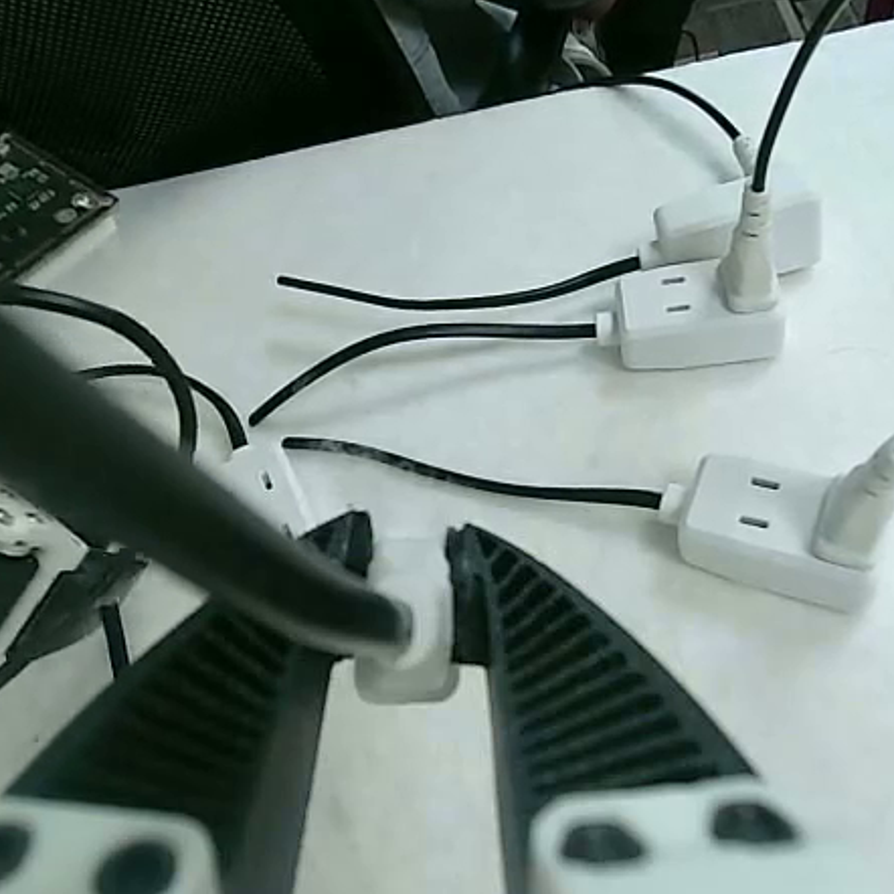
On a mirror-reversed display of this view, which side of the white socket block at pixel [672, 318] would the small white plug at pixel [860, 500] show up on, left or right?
Left.
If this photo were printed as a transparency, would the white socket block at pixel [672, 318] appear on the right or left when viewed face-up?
Right.
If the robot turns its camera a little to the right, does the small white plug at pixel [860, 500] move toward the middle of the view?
Yes.
